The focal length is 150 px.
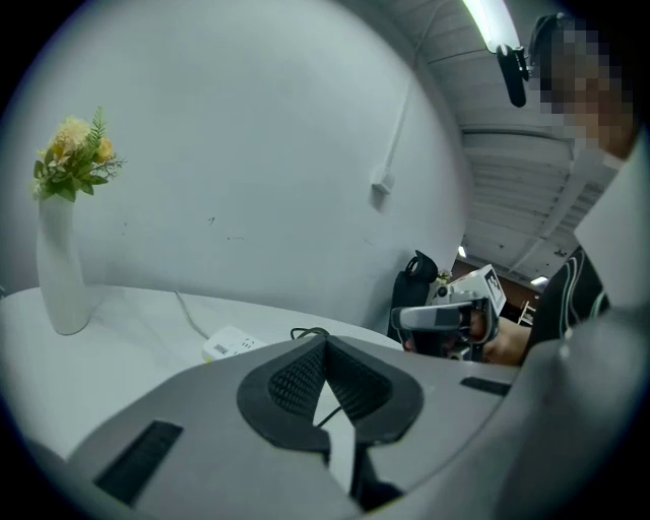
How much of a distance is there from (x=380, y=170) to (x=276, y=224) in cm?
47.3

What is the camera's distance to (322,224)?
20.95 inches

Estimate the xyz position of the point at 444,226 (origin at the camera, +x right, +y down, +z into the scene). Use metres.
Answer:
(1.080, -0.307, 1.182)

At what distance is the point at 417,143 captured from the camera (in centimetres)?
66.8

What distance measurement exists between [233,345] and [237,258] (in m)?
0.254

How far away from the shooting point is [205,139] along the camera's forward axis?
269 mm

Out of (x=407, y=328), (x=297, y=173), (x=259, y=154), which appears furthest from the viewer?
(x=297, y=173)

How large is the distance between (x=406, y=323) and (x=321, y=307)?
536 millimetres

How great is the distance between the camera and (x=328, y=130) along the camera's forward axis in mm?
423

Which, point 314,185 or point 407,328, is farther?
point 314,185

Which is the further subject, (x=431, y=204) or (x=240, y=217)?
(x=431, y=204)

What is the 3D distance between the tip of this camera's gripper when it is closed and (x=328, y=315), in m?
0.619

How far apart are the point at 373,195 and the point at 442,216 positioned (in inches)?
36.60

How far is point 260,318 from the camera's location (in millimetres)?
405

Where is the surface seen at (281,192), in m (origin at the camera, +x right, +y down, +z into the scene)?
(-0.131, -0.203, 0.425)

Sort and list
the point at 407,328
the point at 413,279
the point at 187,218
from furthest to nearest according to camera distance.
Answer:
the point at 413,279 → the point at 187,218 → the point at 407,328

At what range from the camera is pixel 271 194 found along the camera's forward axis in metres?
0.411

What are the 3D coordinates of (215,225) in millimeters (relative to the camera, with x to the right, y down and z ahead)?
(-298, -94, 358)

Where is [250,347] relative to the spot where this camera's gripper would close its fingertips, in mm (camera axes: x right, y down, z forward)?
(-157, 119, 151)

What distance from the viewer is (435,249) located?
46.84 inches

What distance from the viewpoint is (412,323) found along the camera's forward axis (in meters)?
0.144

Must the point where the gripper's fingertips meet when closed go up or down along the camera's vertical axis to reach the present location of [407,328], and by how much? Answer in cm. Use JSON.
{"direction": "down", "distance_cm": 2.0}

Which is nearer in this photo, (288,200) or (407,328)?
(407,328)

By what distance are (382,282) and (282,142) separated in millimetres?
812

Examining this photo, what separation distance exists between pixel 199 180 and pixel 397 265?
99.4cm

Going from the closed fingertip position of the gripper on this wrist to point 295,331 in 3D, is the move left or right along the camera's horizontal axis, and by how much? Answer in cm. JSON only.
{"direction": "left", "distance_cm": 9.6}

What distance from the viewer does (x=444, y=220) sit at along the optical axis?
3.759ft
